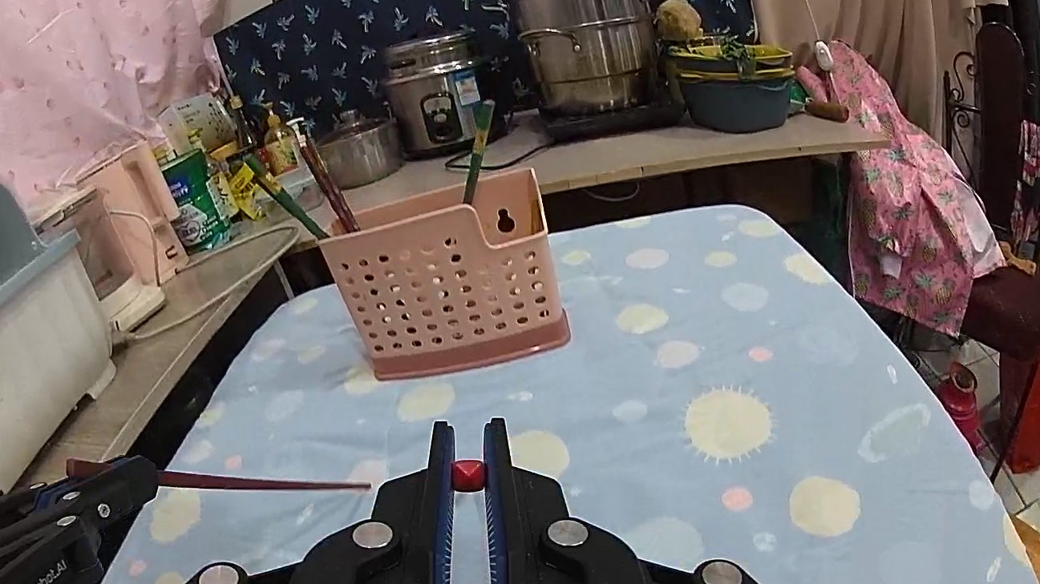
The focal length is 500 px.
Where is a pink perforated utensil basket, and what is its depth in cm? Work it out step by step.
Pixel: (447, 285)
Opposite edges: (347, 307), (550, 253)
Span in the image = √((550 − 347)² + (307 − 253)²) = 210 px
True span ≈ 18.1 cm
Distance from the camera = focal length × true span / span in the image = 500 × 18.1 / 210 = 43.1 cm
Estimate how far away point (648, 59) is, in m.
0.834
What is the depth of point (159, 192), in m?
0.698
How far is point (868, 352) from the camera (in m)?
0.300
